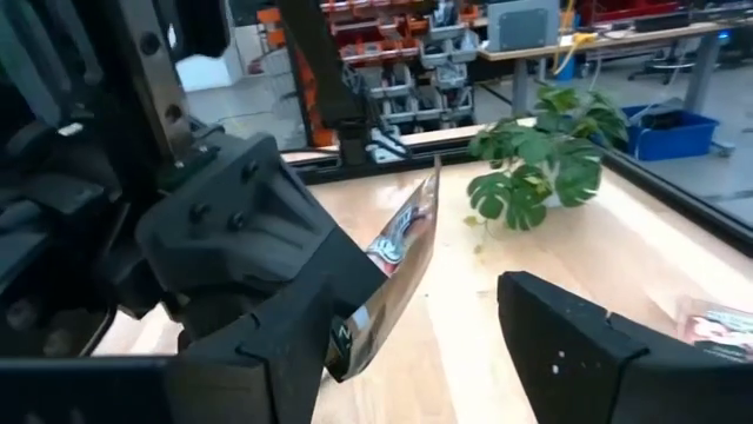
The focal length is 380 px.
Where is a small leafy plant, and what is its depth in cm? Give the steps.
Location: (542, 157)
Edge pixels: (474, 208), (616, 107)
Span in the image = √((616 - 474)² + (208 - 107)²) = 174 px
Physical span ≈ 19.7 cm
Distance = focal length × physical span / span in the image = 380 × 19.7 / 174 = 43.0 cm
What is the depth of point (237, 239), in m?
0.122
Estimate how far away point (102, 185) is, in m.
0.120
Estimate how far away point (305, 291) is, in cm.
8.6
